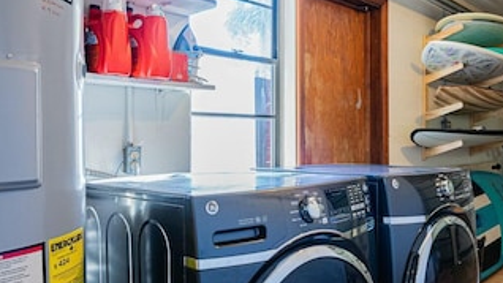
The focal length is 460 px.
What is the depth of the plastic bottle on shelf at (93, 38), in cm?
161.3
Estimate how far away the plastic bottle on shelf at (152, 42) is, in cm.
173.5
